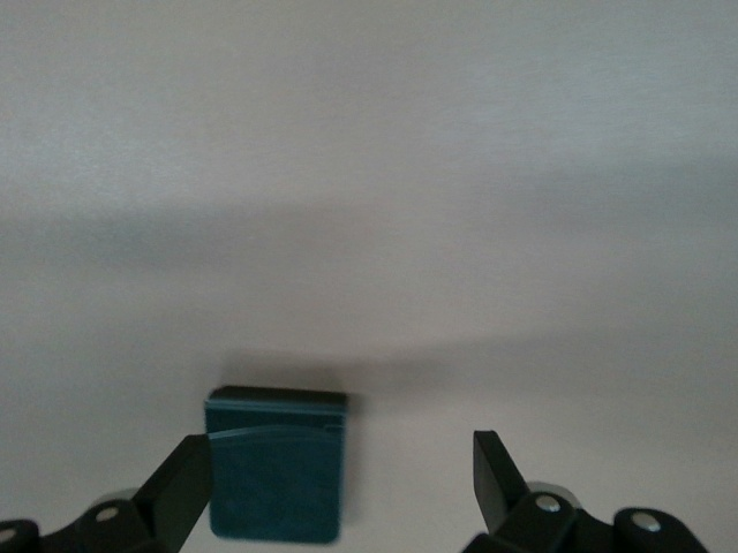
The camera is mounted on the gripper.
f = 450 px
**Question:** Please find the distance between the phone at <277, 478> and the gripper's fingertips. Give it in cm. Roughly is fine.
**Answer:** 8cm

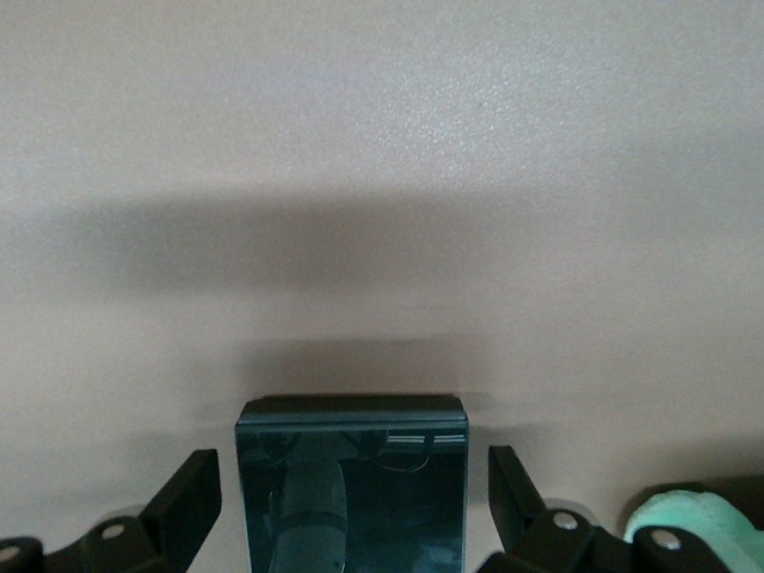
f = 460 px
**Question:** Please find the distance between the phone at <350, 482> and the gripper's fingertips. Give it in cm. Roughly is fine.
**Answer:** 2cm

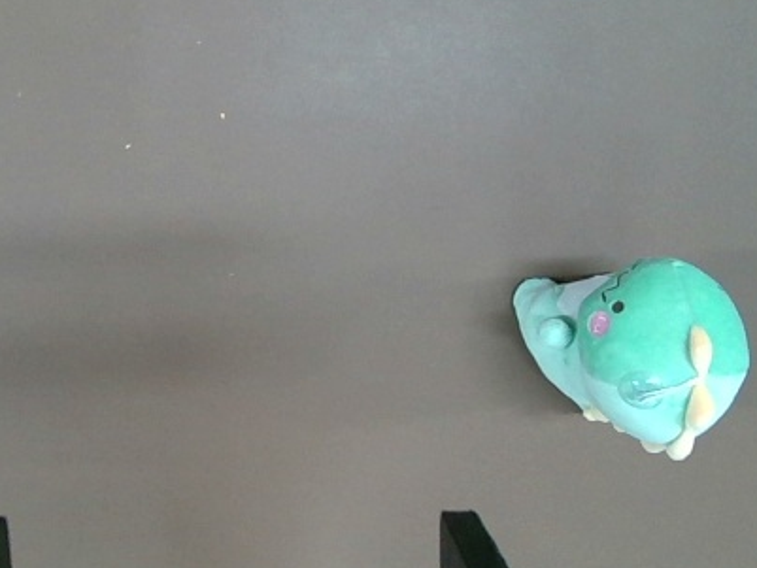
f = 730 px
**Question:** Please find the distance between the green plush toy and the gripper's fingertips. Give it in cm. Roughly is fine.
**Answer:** 38cm

